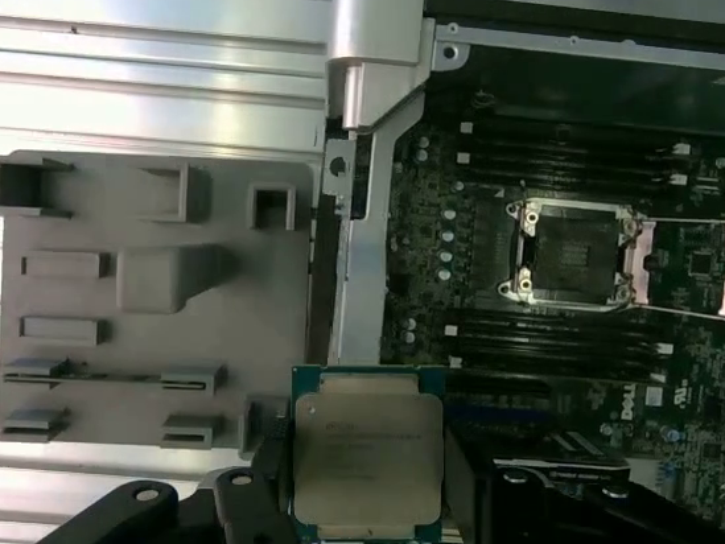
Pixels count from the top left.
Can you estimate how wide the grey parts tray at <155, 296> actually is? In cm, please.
approximately 21.6 cm

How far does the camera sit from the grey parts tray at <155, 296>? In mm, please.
approximately 234 mm

